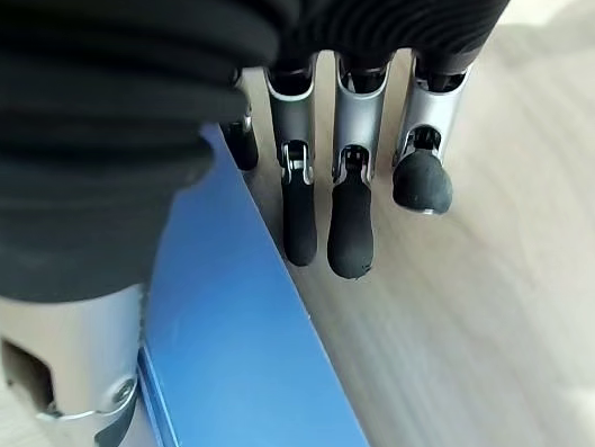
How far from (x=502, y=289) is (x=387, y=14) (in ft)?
0.360

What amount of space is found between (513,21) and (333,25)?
4.00 inches

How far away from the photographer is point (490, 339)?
0.451 feet

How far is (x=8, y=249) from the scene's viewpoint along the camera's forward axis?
2.03 inches

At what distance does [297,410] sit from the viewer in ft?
0.324

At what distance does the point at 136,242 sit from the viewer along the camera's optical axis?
6.0cm

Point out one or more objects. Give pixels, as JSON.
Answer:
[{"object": "pale wooden shelf", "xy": [523, 287]}, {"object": "blue folder", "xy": [242, 400]}]

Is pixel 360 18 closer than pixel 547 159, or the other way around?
pixel 360 18

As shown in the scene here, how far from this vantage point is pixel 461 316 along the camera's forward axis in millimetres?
142

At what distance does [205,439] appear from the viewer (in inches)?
3.49

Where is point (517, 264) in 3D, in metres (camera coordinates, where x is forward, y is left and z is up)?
(0.135, -0.082, -0.015)

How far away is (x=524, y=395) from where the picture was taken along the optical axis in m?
0.132

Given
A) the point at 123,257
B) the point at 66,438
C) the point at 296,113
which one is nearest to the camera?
the point at 123,257

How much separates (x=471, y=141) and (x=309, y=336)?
99mm

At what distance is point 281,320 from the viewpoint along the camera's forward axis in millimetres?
107

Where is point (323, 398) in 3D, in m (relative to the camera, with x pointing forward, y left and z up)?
(0.102, -0.008, -0.051)

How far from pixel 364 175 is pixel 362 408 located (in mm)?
100

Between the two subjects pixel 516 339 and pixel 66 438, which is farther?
pixel 516 339
